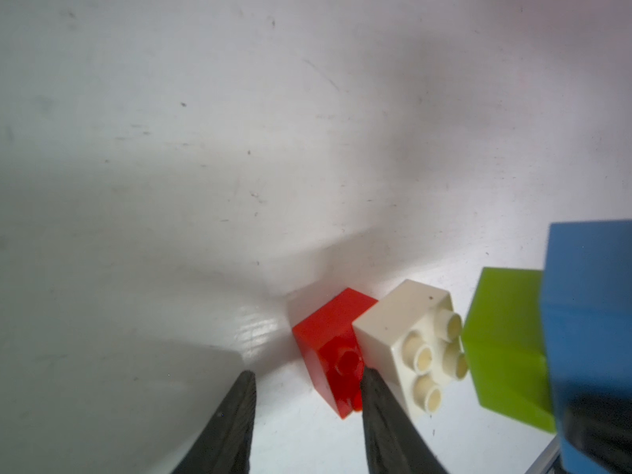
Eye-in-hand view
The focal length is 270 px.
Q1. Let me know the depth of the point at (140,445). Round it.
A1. roughly 3 in

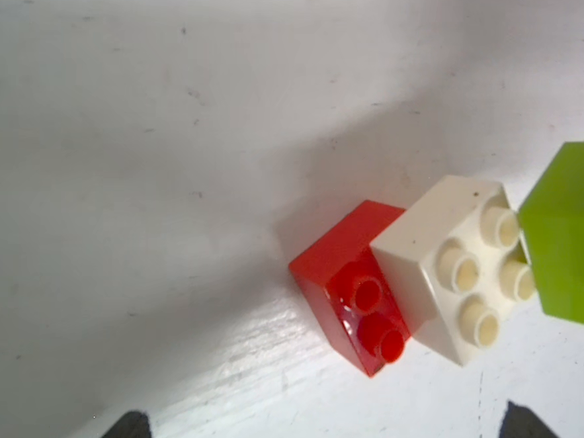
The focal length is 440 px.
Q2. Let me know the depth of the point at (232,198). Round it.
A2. roughly 4 in

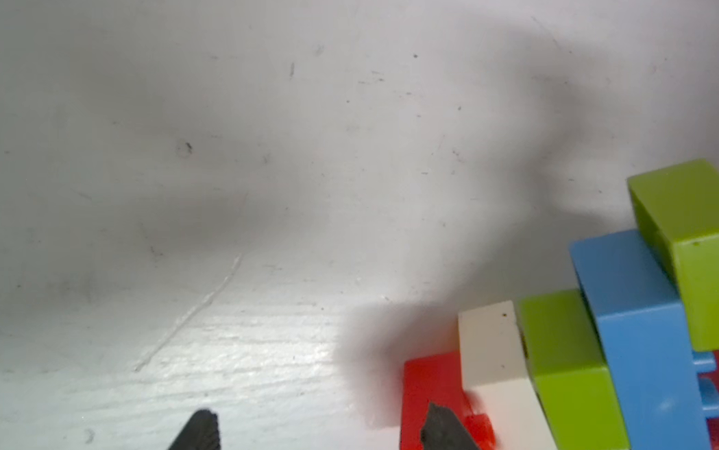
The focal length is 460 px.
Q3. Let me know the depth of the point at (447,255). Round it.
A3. roughly 6 in

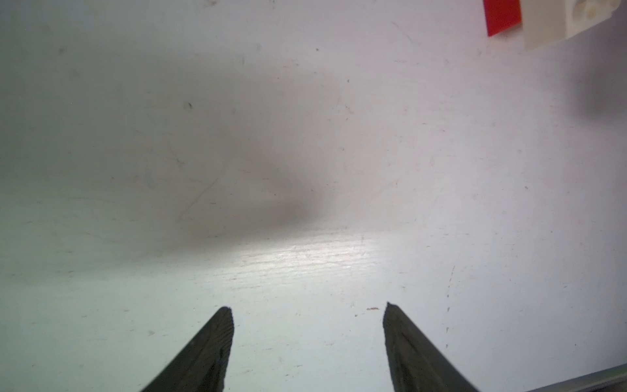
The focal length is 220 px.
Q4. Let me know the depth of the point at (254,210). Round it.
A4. roughly 5 in

